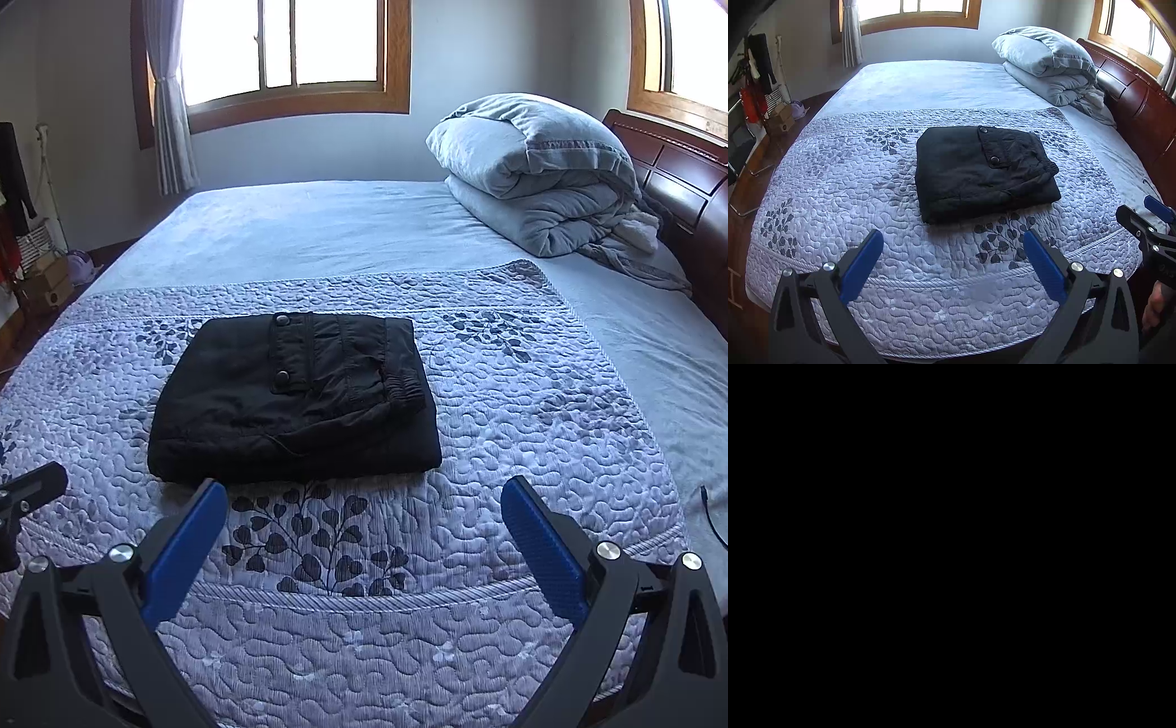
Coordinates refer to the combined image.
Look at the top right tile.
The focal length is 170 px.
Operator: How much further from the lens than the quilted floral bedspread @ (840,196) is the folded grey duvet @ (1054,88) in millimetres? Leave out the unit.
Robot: 420
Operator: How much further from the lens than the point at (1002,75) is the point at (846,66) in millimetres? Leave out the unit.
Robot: 269
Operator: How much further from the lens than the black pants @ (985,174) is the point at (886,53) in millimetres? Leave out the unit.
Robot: 1099
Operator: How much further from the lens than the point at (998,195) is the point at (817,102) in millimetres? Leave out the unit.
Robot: 1380
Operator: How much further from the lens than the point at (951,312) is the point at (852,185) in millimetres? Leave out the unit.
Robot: 140
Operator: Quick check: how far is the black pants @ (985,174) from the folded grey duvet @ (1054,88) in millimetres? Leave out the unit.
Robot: 897
